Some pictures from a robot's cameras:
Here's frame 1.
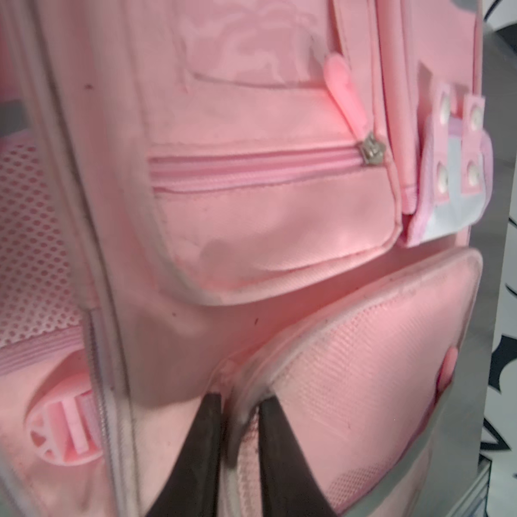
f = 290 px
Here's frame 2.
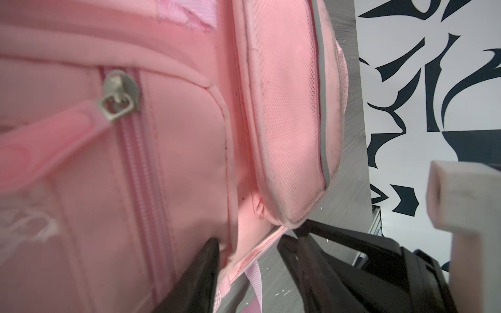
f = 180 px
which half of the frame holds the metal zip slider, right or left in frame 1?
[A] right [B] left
[A]
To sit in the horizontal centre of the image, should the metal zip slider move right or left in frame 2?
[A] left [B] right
[B]
